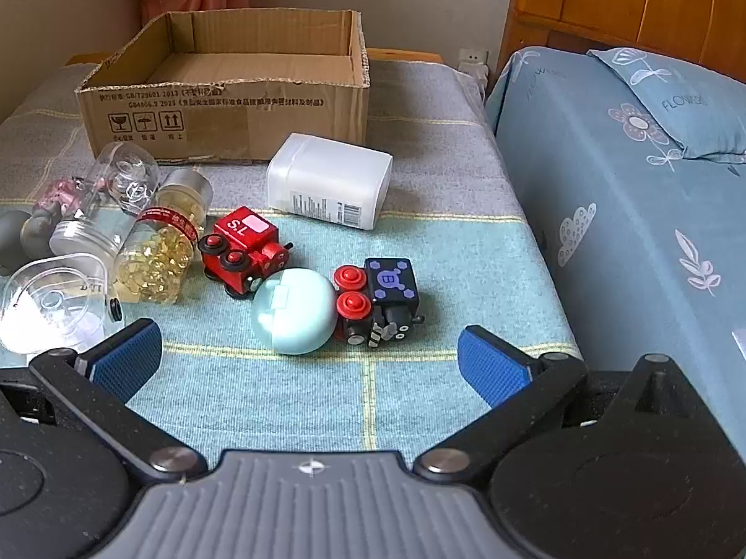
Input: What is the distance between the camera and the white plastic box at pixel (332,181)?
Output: about 0.331m
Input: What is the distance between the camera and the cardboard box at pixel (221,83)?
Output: about 0.354m
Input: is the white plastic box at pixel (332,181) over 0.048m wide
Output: yes
